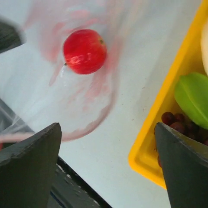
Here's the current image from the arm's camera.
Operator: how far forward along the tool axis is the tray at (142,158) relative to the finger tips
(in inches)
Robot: 1.6
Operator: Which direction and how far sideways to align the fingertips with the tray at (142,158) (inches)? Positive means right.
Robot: 2.1
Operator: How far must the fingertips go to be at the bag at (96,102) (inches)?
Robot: 9.2
